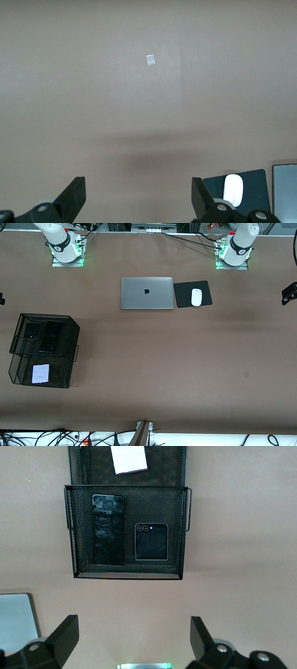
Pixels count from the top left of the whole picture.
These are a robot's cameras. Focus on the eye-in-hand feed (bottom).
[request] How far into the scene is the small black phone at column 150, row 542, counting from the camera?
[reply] 42.1 cm
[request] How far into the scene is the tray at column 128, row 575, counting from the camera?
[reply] 43.7 cm
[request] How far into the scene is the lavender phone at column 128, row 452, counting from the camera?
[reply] 42.5 cm
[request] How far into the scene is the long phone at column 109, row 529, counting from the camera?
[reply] 41.4 cm
